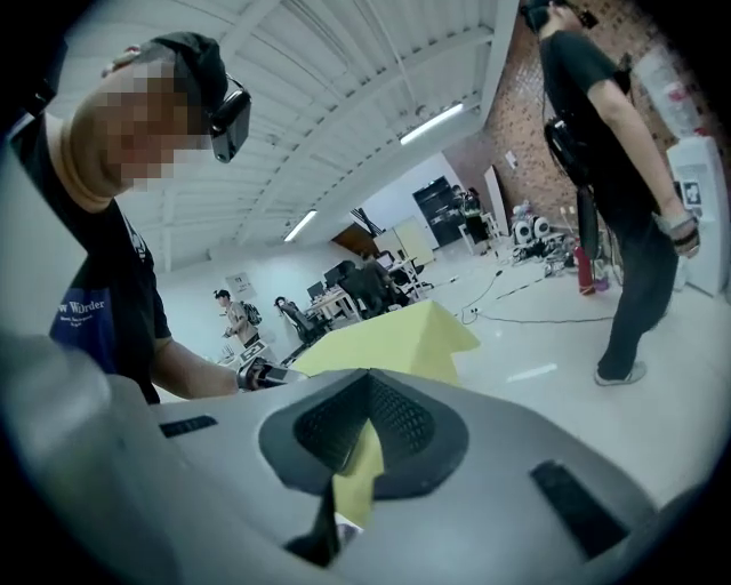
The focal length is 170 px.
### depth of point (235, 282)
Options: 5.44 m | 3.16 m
3.16 m

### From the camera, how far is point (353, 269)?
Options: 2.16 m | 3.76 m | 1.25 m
2.16 m

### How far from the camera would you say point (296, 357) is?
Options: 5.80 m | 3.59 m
3.59 m

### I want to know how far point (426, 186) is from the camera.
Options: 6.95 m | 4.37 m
6.95 m

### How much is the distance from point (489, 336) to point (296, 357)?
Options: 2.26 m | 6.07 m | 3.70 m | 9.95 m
3.70 m

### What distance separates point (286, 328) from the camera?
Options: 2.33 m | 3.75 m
3.75 m

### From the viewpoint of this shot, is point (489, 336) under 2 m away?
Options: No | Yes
Yes

